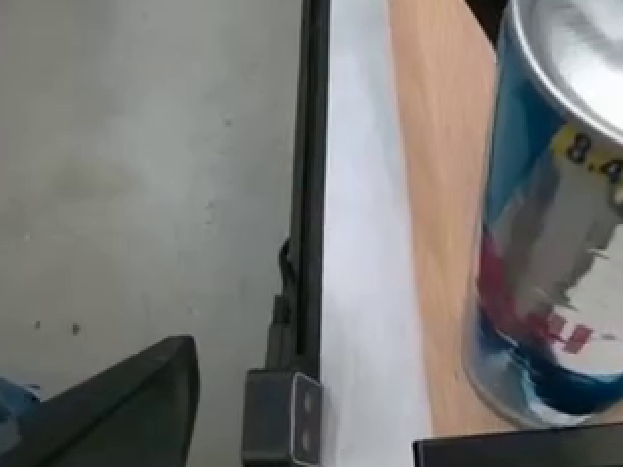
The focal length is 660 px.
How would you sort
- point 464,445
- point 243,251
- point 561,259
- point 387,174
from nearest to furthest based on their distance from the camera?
point 561,259 < point 464,445 < point 387,174 < point 243,251

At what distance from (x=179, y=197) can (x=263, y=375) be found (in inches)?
43.61

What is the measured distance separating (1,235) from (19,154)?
196 millimetres

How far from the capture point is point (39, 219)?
57.07 inches

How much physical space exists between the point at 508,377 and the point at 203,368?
3.715 feet

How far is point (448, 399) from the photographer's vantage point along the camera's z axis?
19.6 centimetres

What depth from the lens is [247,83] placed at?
1.453m

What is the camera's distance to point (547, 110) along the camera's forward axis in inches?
3.43

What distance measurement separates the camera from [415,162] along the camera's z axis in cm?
23.4

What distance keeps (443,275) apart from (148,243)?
1208 mm

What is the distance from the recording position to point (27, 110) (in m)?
1.575

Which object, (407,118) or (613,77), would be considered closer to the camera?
(613,77)

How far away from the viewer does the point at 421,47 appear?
0.250m

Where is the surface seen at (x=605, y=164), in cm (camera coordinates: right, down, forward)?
(3.9, -0.9, 8.4)

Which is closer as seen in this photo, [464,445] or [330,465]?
[464,445]

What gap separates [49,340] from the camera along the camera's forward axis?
1336mm

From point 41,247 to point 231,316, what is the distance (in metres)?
0.465

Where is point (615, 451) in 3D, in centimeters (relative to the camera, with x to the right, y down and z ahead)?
(7.5, 5.4, 15.2)

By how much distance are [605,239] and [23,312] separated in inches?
56.44

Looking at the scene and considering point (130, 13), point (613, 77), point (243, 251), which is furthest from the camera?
point (130, 13)

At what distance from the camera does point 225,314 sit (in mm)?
1263

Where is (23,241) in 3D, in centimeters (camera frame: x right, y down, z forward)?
(-61.0, 2.0, 143.9)

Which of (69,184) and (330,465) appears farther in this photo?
(69,184)
